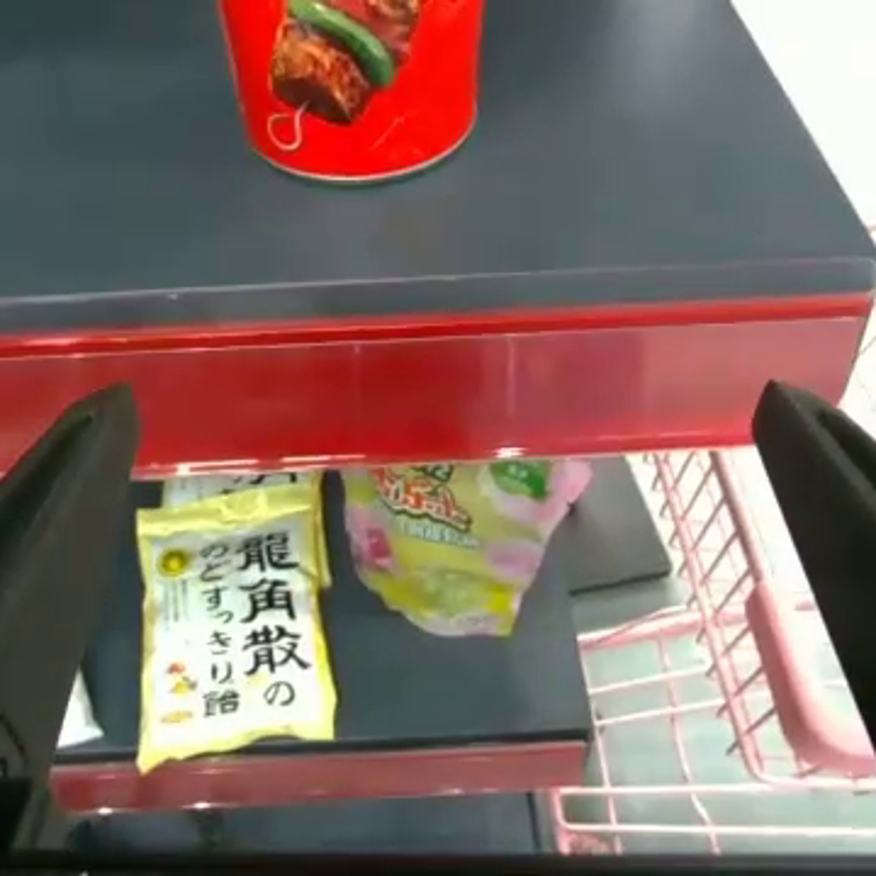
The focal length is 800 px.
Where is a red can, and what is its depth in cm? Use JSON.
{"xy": [354, 69], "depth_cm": 18.3}
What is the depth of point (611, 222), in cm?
19.7
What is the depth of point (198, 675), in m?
0.446
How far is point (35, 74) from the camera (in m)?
0.254
